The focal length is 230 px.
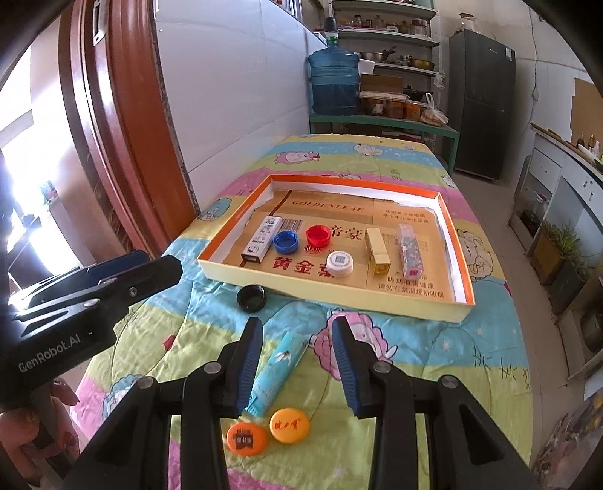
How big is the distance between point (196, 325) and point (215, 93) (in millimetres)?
429

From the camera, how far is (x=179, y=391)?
2.64 inches

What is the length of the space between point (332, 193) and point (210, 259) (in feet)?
0.760

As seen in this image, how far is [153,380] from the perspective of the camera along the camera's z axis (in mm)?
65

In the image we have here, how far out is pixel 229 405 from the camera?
6.3 centimetres

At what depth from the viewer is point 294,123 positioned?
32.65 inches

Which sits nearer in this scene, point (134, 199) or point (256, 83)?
point (134, 199)

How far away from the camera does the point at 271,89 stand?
0.572 metres

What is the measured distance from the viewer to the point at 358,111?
3.279ft

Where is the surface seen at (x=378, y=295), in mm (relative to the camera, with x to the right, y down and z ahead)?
(70, 28, 195)

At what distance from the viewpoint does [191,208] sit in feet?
1.221

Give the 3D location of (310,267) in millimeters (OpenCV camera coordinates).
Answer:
(13, 4, 264)

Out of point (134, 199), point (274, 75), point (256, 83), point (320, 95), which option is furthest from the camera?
point (320, 95)

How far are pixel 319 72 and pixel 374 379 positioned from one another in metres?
1.287

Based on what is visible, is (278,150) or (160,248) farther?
(278,150)

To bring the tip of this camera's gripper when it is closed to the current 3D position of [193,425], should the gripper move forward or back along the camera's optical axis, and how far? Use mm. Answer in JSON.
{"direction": "back", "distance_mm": 80}

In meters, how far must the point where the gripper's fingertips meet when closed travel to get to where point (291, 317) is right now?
0.092

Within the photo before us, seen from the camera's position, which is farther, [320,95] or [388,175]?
[320,95]

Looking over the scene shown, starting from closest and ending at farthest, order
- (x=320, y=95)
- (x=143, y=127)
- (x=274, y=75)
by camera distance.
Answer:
(x=143, y=127)
(x=274, y=75)
(x=320, y=95)

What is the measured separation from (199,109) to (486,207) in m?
1.836

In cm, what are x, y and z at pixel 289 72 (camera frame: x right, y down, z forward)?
(-3.7, -74.7, 67.9)

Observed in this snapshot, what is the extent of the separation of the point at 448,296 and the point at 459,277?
1.00 inches

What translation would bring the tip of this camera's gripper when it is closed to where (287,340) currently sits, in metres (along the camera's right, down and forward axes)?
(-0.011, 0.031, 0.064)

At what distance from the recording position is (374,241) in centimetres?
25.8

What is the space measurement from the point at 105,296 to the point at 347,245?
0.255m

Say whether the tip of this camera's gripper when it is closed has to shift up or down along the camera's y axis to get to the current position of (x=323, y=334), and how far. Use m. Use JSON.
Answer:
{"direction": "down", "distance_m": 0.028}

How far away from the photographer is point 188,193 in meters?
0.357
